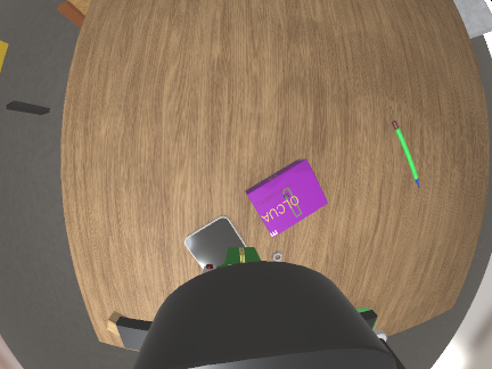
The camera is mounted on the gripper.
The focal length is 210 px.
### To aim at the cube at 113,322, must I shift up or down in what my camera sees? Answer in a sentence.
As shown by the wrist cam, the gripper reaches the cube at 113,322 in aim by moving down.

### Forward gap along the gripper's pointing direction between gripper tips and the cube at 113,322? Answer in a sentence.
Measured along the approach axis, the fingertips are short of the cube at 113,322 by 9.7 centimeters.

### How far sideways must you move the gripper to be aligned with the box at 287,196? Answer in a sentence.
Centering the tool tip on the box at 287,196 calls for a sideways translation of 6.2 centimeters to the right.

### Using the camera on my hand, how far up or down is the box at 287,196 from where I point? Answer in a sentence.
Seen from the wrist camera, the box at 287,196 sits off the gripper axis vertically, at 3.3 centimeters up.

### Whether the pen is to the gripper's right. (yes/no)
yes

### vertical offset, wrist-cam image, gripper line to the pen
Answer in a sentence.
From the hand camera's perspective, the pen is offset from the gripper centerline by 11.4 centimeters up.

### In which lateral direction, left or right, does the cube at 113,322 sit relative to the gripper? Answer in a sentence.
Compared with the jaws, the cube at 113,322 is off to the left.

